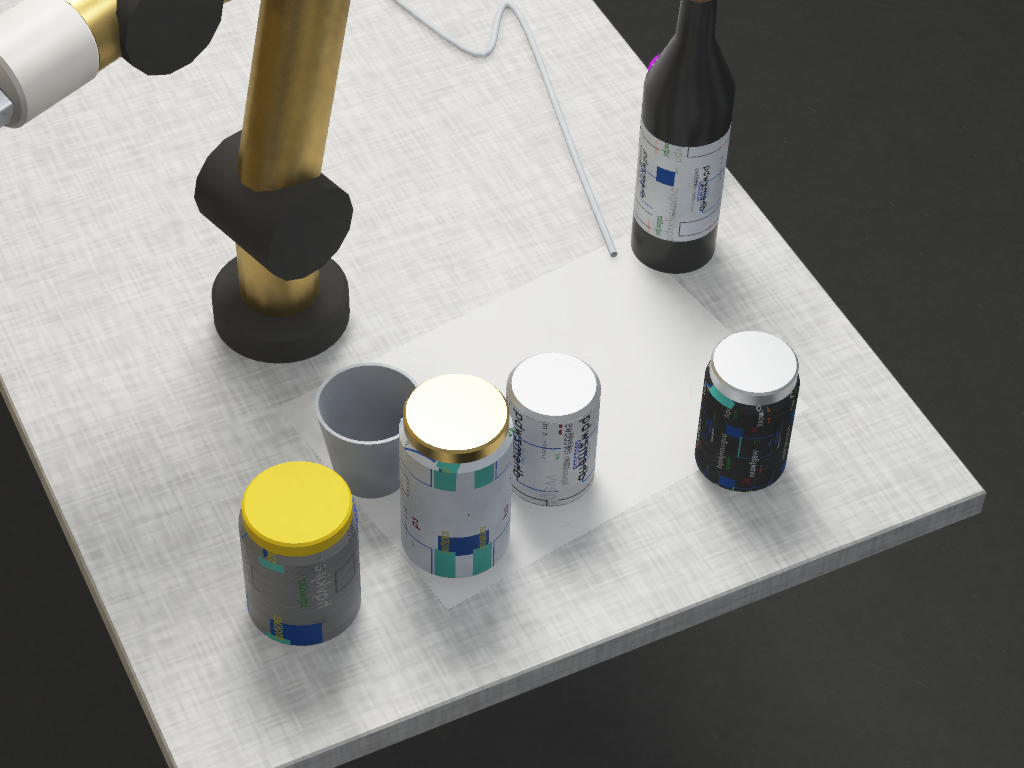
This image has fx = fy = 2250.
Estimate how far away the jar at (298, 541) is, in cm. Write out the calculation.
Physical size ≈ 14.3 cm
Opposite edges: (295, 461), (304, 645)
Apparent size = √((304 − 295)² + (645 − 461)²) = 184 px
Distance = focal length × physical size ÷ apparent size = 2250 × 14.3 ÷ 184 = 174.9 cm
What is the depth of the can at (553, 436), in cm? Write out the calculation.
Physical size ≈ 12.6 cm
Opposite edges: (553, 352), (553, 505)
Apparent size = 505 − 352 = 153 px
Distance = focal length × physical size ÷ apparent size = 2250 × 12.6 ÷ 153 = 185.3 cm
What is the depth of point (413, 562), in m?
1.765
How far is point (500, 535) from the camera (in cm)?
174.5
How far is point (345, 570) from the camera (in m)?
1.669
